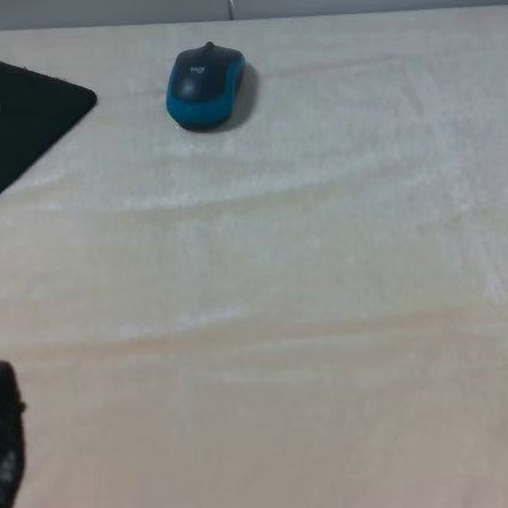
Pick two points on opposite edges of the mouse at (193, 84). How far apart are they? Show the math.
True size ≈ 5.4 cm
Edge pixels: (169, 77), (235, 96)
Apparent size = √((235 - 169)² + (96 - 77)²) = 69 px
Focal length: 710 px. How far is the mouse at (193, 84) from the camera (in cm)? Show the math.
Distance from the camera = focal length × true size / apparent size = 710 × 5.4 / 69 = 55.6 cm
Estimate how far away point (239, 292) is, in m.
0.452
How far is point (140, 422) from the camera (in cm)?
39.7
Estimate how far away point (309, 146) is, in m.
0.542
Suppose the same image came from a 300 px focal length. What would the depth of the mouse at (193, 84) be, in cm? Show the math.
Distance from the camera = focal length × true size / apparent size = 300 × 5.4 / 69 = 23.5 cm
